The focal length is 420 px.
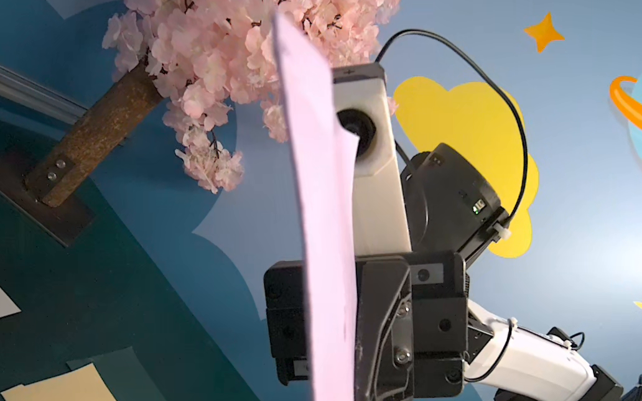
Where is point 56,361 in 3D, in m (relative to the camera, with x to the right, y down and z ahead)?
(-0.283, 0.160, 0.424)

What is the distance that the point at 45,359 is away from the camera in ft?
1.356

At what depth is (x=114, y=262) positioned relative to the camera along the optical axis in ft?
2.126

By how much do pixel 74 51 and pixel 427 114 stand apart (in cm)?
57.3

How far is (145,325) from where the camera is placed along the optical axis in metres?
0.597

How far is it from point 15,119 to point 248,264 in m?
0.412

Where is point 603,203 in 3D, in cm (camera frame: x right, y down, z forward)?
(48.5, 1.0, 72.7)

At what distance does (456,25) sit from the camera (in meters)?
0.790

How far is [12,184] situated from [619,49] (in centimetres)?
93.4

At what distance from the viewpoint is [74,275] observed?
551mm

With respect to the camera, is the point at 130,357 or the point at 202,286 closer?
the point at 130,357

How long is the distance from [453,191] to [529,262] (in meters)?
0.559

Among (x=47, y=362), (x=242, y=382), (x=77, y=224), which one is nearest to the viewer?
(x=47, y=362)

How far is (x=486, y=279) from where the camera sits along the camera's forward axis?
0.748 m

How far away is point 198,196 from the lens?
0.794m

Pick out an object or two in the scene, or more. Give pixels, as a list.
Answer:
- paper (327,283)

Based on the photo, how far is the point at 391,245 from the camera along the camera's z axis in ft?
0.638

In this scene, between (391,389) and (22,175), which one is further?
(22,175)
